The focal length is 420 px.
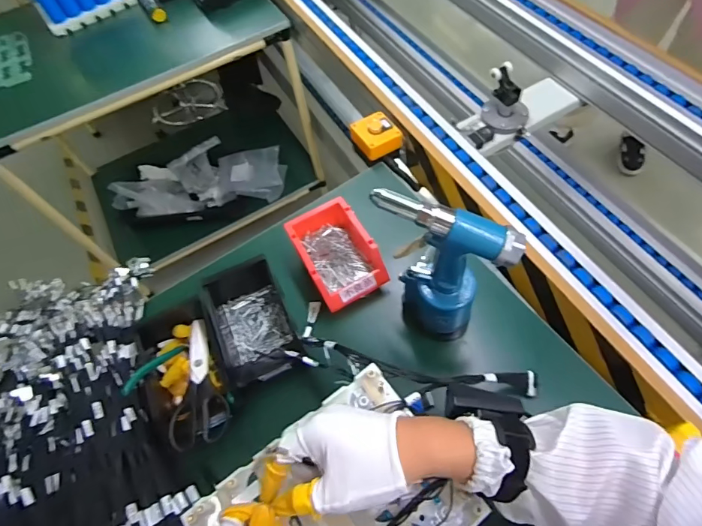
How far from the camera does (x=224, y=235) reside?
166.2cm

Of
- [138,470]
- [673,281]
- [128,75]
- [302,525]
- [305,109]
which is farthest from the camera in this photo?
[305,109]

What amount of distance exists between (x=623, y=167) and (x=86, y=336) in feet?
7.139

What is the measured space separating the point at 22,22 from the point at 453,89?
136.5cm

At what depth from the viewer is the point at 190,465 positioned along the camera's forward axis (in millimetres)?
612

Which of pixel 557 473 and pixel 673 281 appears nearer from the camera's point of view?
pixel 557 473

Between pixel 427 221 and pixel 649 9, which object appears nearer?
pixel 427 221

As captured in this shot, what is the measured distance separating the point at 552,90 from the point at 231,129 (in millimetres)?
1567

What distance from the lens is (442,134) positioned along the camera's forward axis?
85.6 cm

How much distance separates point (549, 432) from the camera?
0.373m

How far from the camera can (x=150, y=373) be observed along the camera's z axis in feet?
2.015

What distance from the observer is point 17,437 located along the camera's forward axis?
612 mm

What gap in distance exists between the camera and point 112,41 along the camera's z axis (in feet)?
4.000

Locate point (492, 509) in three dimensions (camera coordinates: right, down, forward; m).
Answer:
(0.128, 0.223, 0.380)

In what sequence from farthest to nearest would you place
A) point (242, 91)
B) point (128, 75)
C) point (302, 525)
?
point (242, 91)
point (128, 75)
point (302, 525)

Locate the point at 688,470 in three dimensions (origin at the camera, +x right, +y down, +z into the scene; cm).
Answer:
(26.2, 16.0, 31.9)

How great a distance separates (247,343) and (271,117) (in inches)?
63.25

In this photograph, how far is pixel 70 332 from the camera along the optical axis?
2.205ft

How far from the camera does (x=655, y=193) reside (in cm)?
183.4

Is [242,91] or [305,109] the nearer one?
[305,109]

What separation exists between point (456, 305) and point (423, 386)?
0.134 m

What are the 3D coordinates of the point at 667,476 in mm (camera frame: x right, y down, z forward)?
(249, 168, 325)

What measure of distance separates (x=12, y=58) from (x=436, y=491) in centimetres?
148.4
